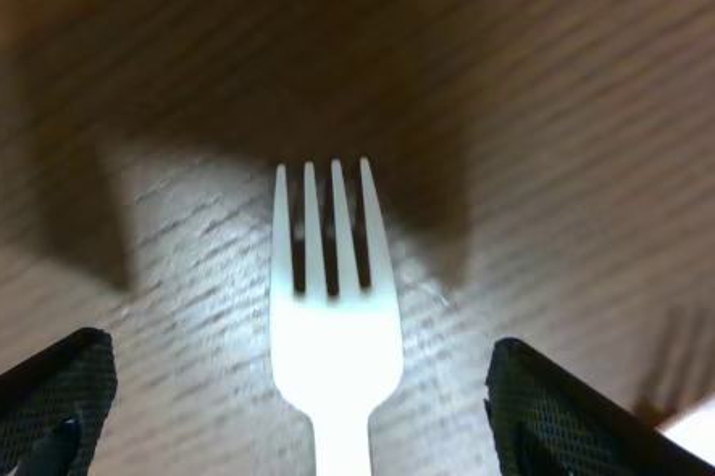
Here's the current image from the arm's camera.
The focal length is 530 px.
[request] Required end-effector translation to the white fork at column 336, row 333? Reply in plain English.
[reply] 0.8 cm right, 0.5 cm up and 0.6 cm forward in the gripper frame.
